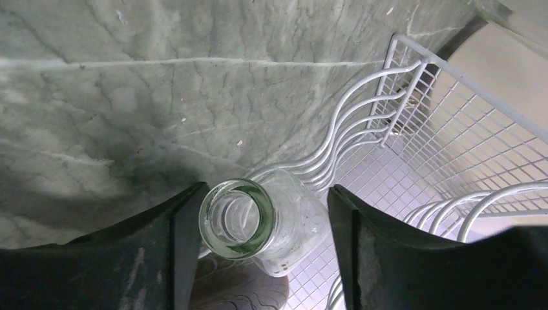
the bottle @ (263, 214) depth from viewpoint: 10.5 cm
